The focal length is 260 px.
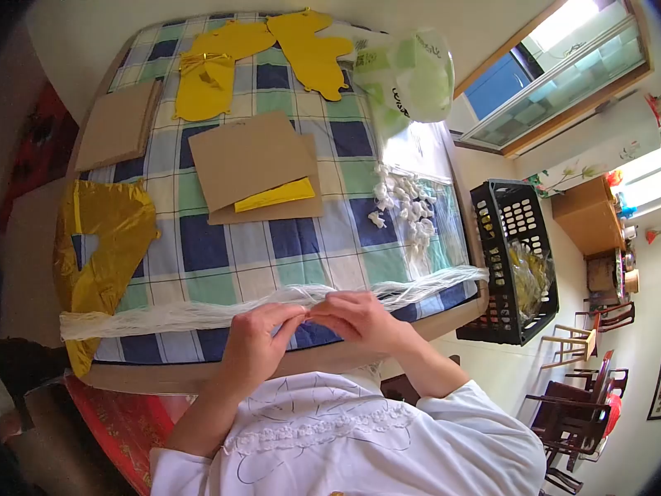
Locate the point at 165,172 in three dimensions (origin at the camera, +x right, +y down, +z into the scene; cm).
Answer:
(-28.2, -12.7, 35.3)

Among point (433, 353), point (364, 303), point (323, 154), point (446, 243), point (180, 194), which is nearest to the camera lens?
point (364, 303)

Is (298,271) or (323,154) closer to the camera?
(298,271)

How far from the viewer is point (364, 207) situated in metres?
0.456

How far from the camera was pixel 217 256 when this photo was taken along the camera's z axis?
36.5 cm

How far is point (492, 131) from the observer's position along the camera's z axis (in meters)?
1.619

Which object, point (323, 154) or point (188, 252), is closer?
point (188, 252)

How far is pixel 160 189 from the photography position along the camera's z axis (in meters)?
0.345

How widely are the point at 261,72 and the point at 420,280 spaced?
0.551 m

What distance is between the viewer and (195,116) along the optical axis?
38.4 centimetres

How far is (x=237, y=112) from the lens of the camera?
412mm

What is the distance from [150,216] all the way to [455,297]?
0.590m

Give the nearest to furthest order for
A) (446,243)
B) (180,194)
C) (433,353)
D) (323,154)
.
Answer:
(433,353), (180,194), (323,154), (446,243)

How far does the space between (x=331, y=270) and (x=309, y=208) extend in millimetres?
109

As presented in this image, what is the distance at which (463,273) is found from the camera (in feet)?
1.627

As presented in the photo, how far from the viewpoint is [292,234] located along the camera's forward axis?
409mm

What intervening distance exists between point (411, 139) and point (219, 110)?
0.423 m

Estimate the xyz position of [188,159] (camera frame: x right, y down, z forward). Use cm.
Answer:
(-24.7, -15.1, 37.1)

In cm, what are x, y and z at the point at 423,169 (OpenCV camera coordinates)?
(20.6, -17.5, 52.0)

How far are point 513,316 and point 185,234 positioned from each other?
749 mm

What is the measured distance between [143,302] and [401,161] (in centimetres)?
54.5

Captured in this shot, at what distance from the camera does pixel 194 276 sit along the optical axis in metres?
0.348
